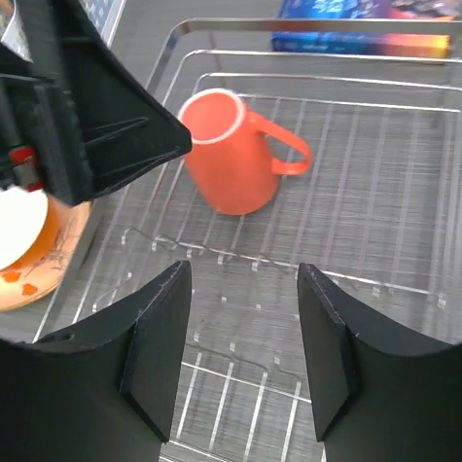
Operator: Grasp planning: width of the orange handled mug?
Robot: 0.083 m
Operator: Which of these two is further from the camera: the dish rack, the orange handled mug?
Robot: the dish rack
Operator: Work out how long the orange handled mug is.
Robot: 0.117 m
